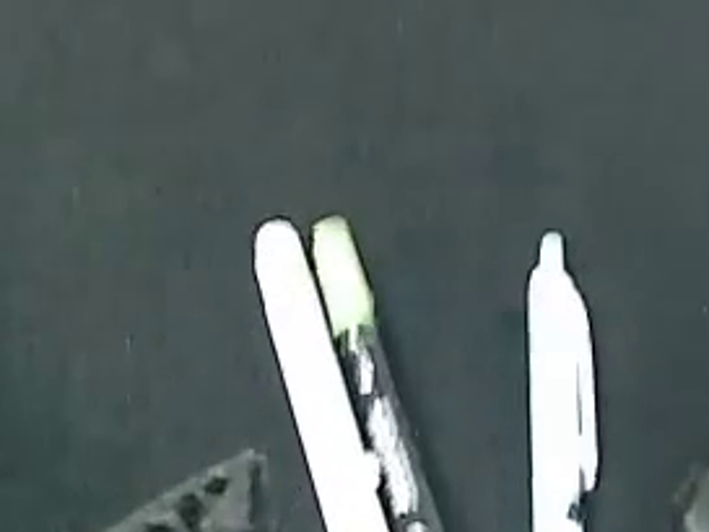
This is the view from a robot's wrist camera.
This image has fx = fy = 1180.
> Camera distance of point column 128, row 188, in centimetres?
29.4 centimetres, roughly.
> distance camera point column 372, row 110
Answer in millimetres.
Around 301 millimetres.
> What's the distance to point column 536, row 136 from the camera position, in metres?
0.297 metres from the camera.
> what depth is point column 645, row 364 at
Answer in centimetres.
27.6 centimetres from the camera.
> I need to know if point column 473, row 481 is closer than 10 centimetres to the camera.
No
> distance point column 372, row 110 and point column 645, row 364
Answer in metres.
Roughly 0.093 metres.
